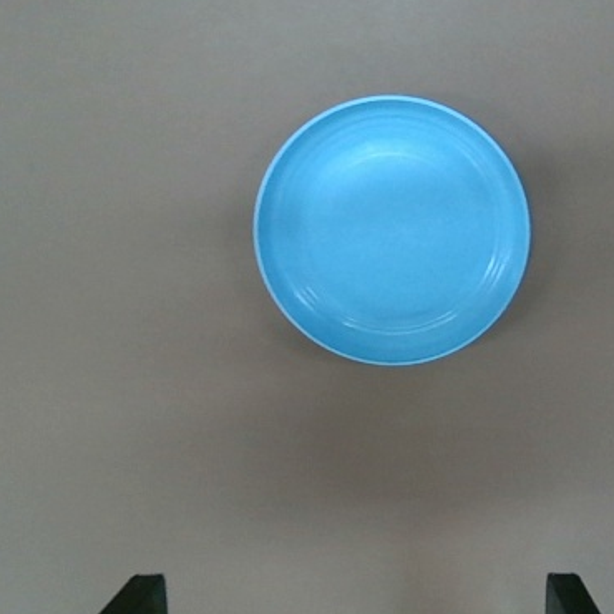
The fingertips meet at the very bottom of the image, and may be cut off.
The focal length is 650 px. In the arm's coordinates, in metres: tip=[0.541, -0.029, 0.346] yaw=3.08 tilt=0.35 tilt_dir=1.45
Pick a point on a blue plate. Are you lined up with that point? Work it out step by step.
Blue plate: at (390, 221)
Spot straight below the gripper: (392, 228)
Offset right in the image ~ 0.000 m
Offset up in the image ~ 0.005 m
Image right, in the arm's axes = (cos(yaw), sin(yaw)) = (cos(3.08), sin(3.08)) = (-0.998, 0.062)
Image up, in the arm's axes = (-sin(yaw), cos(yaw)) = (-0.062, -0.998)
Move = offset right * image right + offset up * image up = 0.000 * (-0.998, 0.062) + 0.005 * (-0.062, -0.998) = (0.000, -0.005) m
Target = tip + move = (0.541, -0.029) + (0.000, -0.005) = (0.541, -0.034) m
Length of the move = sqrt(0.000**2 + (-0.005)**2) = 0.005 m
Lined up (within 0.02 m)? 0.005 < 0.02, so yes
